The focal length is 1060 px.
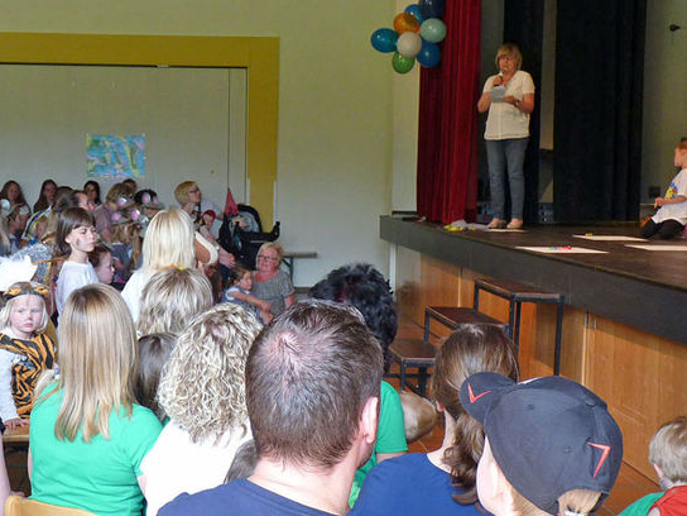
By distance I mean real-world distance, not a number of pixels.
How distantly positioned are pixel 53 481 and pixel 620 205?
887 cm

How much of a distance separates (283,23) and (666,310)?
823 cm

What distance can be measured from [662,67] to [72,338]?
1007 cm

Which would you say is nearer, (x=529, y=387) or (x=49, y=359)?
(x=529, y=387)

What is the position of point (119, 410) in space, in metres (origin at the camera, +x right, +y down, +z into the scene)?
(-0.56, 0.38, 2.60)

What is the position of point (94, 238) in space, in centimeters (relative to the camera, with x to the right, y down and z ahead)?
(-125, -10, 524)

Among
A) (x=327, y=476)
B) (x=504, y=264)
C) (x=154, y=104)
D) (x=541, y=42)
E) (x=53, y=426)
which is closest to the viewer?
(x=327, y=476)

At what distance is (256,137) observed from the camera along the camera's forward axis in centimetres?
1213

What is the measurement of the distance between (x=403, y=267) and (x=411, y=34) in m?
2.43

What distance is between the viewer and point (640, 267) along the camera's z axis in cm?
553

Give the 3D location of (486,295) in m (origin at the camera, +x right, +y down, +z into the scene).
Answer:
(1.02, 0.27, 7.66)

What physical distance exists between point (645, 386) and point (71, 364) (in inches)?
130

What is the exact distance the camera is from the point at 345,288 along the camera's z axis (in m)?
3.64

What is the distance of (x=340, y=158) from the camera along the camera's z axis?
40.3ft

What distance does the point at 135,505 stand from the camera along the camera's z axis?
8.59ft

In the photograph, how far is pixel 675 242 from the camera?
8170 millimetres

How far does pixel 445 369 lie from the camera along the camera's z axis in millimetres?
2309

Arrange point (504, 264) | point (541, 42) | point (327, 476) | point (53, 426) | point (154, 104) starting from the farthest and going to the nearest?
point (154, 104), point (541, 42), point (504, 264), point (53, 426), point (327, 476)

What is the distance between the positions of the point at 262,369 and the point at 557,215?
920cm

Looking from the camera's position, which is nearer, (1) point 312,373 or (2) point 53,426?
(1) point 312,373

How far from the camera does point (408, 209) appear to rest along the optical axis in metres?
11.8

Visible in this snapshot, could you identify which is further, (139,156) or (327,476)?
(139,156)

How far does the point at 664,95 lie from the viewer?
11.6m
